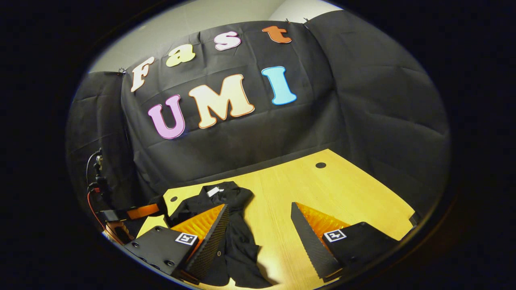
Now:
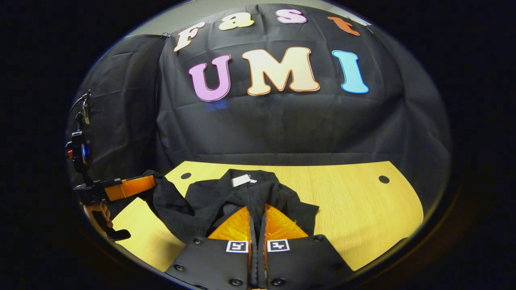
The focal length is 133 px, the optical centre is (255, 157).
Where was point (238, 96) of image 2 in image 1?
[192, 131]
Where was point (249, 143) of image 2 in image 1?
[212, 165]
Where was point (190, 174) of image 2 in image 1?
[176, 197]
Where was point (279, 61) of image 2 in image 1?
[219, 93]
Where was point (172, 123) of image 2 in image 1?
[147, 160]
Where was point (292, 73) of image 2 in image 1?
[230, 101]
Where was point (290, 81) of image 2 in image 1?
[230, 110]
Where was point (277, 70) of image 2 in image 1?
[218, 102]
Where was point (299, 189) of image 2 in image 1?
[253, 188]
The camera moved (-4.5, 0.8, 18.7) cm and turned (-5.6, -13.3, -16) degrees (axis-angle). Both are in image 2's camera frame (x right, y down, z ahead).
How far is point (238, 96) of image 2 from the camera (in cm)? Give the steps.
Match in image 1: (192, 131)
Lens distortion: too large to triangulate
Estimated depth ≈ 60.9 cm
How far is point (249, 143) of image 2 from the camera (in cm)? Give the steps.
Match in image 1: (212, 165)
Lens distortion: small
With the camera's turn undone = (212, 165) rotated by (5.6, 13.3, 16) degrees = (245, 145)
Shift in x = 245 − 249 = -4 px, too small to triangulate
Estimated depth ≈ 70.4 cm
